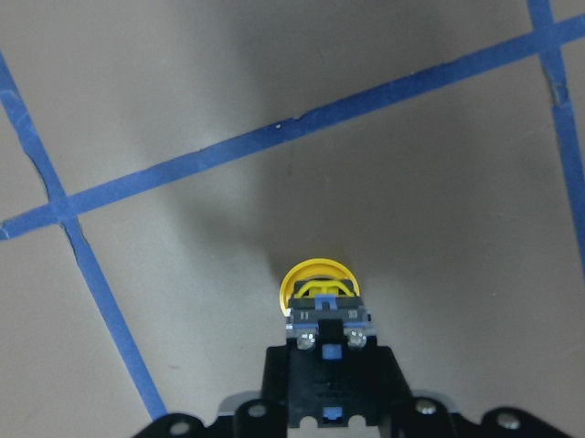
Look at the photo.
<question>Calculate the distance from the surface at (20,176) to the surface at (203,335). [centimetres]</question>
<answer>11.7 centimetres</answer>
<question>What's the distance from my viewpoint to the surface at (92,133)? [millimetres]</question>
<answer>198 millimetres</answer>
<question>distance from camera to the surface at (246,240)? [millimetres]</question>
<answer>211 millimetres</answer>
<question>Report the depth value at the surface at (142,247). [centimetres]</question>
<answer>21.0 centimetres</answer>
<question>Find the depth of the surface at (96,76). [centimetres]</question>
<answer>19.2 centimetres</answer>
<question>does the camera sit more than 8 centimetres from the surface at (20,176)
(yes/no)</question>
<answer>Yes</answer>
